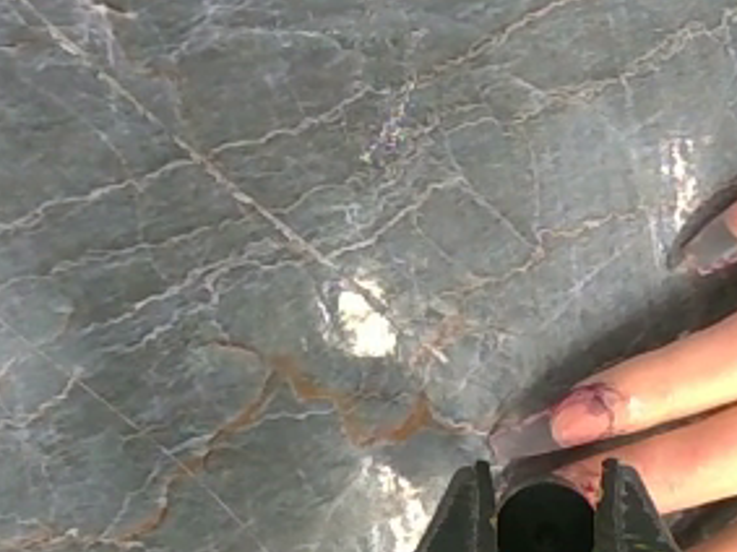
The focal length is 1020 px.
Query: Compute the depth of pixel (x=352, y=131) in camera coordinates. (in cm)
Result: Roughly 18 centimeters from the viewpoint.
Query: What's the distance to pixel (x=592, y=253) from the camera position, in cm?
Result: Estimated at 20 centimeters.
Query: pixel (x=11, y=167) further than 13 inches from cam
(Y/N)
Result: N
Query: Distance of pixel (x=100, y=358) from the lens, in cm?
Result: Approximately 17 centimeters.
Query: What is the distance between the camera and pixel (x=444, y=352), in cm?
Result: The depth is 19 centimeters.
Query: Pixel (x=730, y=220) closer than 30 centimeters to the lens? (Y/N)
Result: Y
